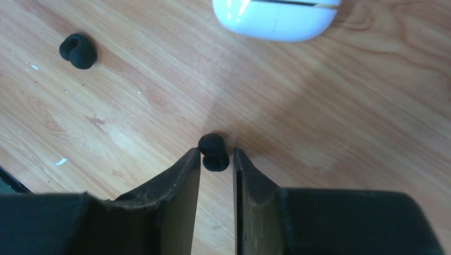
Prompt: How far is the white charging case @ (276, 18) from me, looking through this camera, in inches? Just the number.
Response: 3.5

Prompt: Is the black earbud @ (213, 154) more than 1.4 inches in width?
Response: no

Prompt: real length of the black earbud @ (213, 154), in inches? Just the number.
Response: 1.0

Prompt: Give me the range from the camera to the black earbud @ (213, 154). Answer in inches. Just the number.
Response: 5.8

